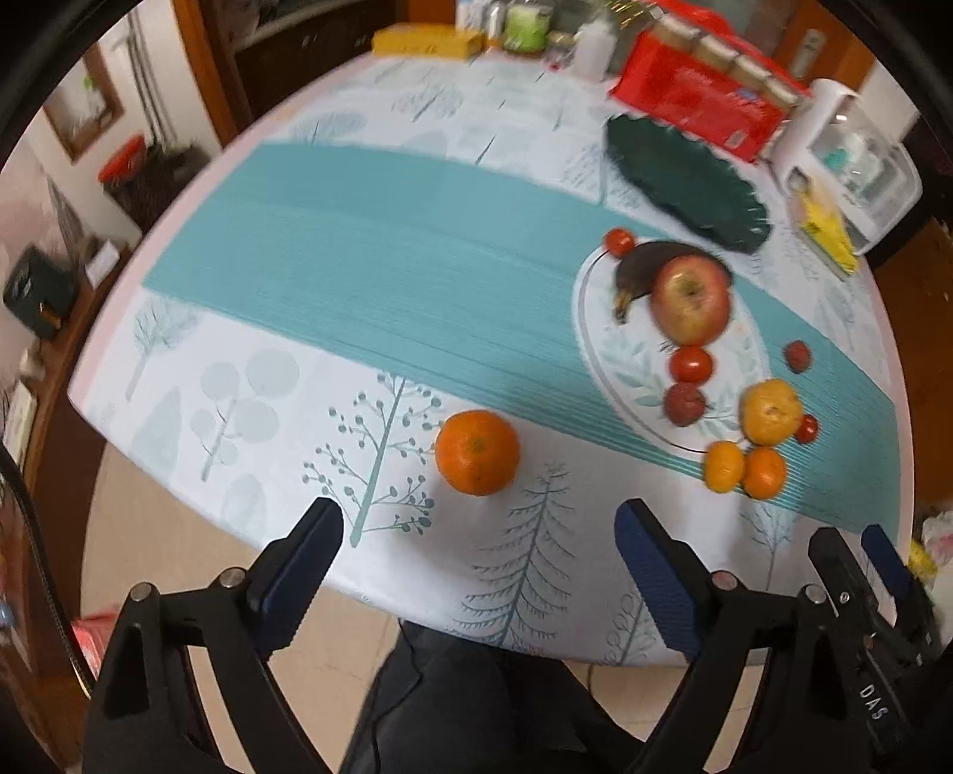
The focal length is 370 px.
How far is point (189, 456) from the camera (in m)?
0.199
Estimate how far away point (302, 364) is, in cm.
22.7
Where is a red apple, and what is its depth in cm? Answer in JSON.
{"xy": [690, 305], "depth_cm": 21.3}
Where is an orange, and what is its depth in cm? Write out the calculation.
Position in the image: (477, 447)
Edges: (477, 410), (477, 495)
Apparent span = 495 - 410 = 85 px
True span ≈ 4.5 cm
Distance = focal length · true span / apparent span = 370 · 4.5 / 85 = 19.6 cm
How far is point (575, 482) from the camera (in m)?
0.218
